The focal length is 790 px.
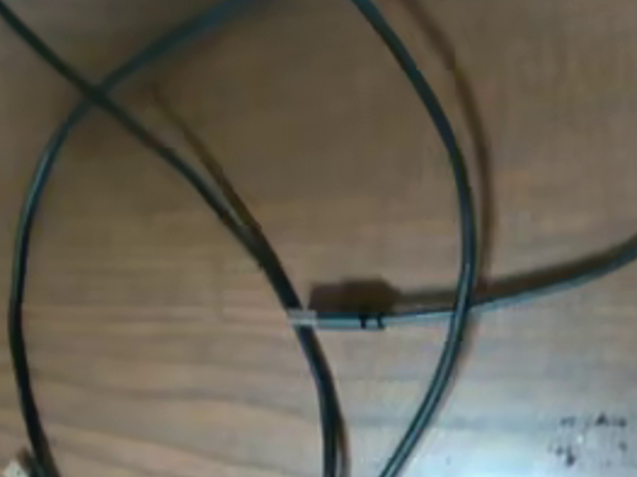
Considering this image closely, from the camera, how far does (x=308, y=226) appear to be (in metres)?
0.292

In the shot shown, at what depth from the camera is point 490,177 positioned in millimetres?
260

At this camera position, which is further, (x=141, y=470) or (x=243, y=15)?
(x=141, y=470)

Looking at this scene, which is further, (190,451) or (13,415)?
(13,415)

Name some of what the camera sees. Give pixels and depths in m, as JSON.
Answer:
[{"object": "plug", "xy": [342, 320], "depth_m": 0.283}]

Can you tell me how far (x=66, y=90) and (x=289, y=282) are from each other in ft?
0.428

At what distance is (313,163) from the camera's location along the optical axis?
0.290 meters

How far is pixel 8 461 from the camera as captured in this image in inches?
14.61

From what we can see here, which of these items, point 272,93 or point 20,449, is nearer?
point 272,93

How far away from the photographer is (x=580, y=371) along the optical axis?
0.250 m

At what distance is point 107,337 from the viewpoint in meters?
0.339

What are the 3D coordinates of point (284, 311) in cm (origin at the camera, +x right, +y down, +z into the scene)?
(-1.2, 2.8, 29.9)

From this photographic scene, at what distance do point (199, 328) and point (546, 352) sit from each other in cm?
13.7

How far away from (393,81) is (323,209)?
5.2 cm

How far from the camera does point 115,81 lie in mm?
328

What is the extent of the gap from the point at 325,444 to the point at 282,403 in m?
0.024

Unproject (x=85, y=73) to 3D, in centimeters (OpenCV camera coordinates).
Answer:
(-9.6, -6.8, 33.5)

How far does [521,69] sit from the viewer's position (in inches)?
9.97
